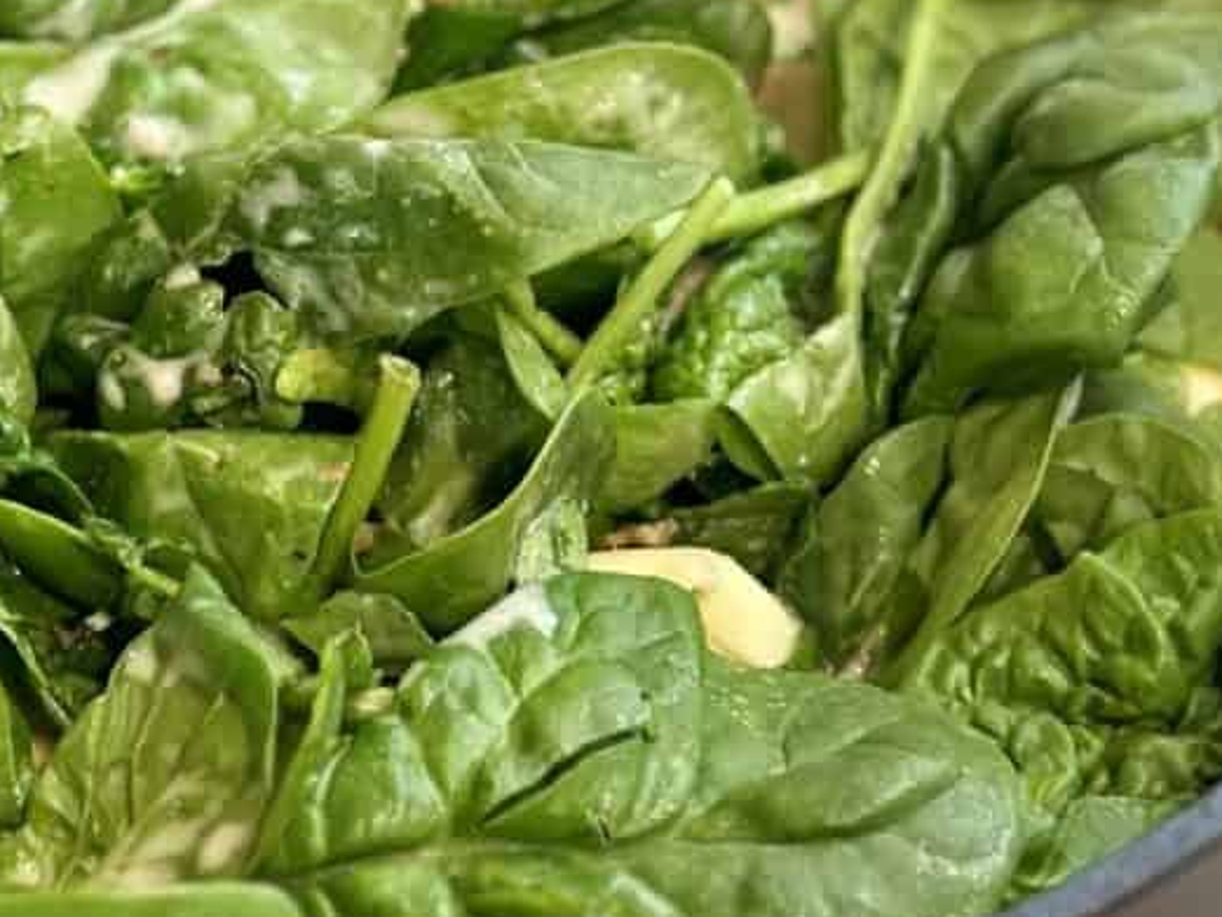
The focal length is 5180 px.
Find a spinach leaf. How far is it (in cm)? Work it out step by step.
Location: (629, 829)
Edge pixels: (275, 871), (1009, 784)
Apparent span = sqrt((1009 - 275)**2 + (871 - 784)**2) = 739 px
True span ~ 7.6 cm
Depth = focal length * true span / apparent span = 5180 * 7.6 / 739 = 53.3 cm
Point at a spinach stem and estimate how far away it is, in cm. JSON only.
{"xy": [901, 102], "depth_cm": 62.5}
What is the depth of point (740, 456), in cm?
58.6
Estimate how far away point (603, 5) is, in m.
0.623
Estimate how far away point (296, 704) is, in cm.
54.4
